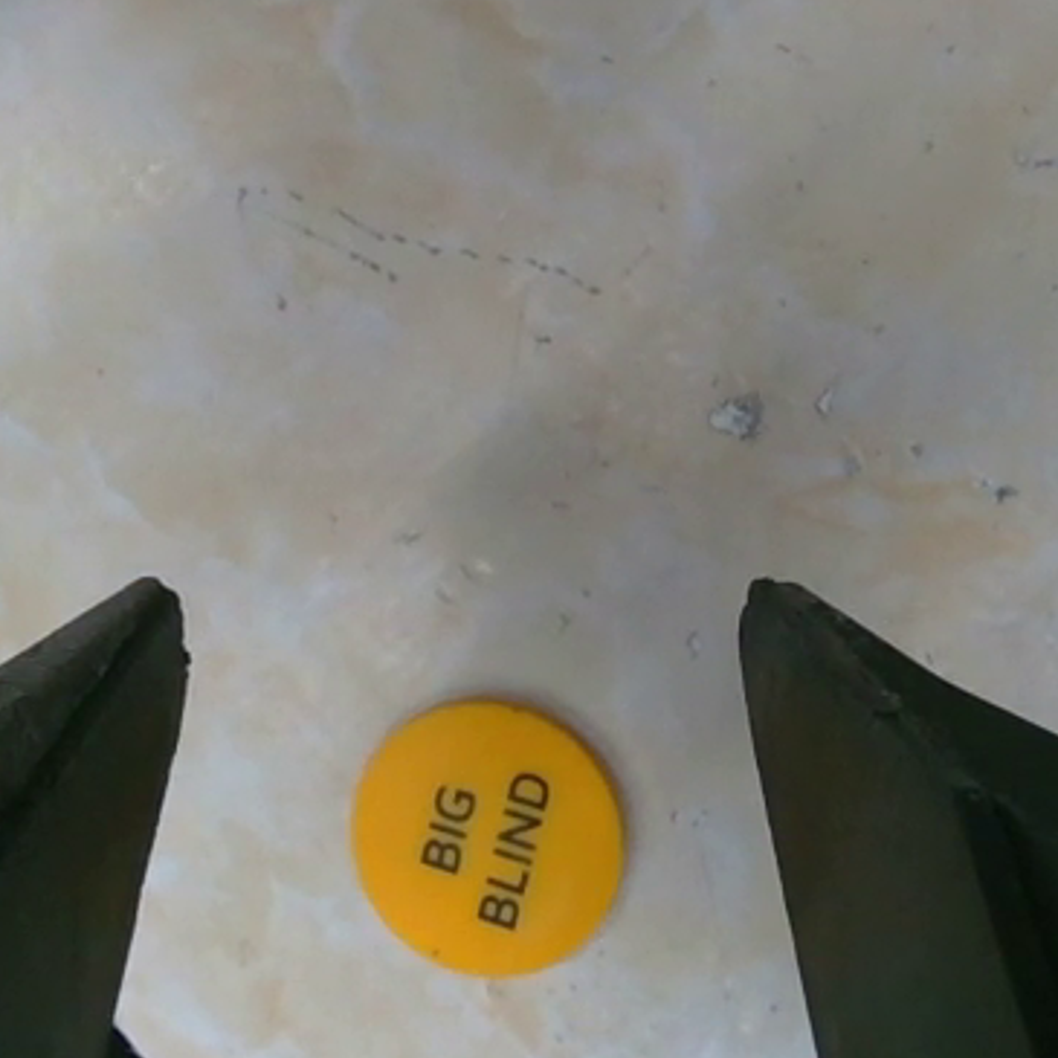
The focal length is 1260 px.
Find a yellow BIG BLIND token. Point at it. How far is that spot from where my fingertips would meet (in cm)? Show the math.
Where the fingertips would meet: at (468, 604), depth ≈ 14.9 cm
Yellow BIG BLIND token: at (488, 813), depth ≈ 21.8 cm
Ahead = object depth − fingertip depth = 21.8 − 14.9 = 6.9 cm
Right of the fingertips ≈ 0.1 cm
Down from the fingertips ≈ 4.6 cm
Distance = √(ahead² + right² + down²) = √(6.9² + 0.1² + 4.6²) = 8.3 cm
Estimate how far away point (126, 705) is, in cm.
12.5
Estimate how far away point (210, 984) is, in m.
0.233
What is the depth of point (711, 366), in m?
0.212
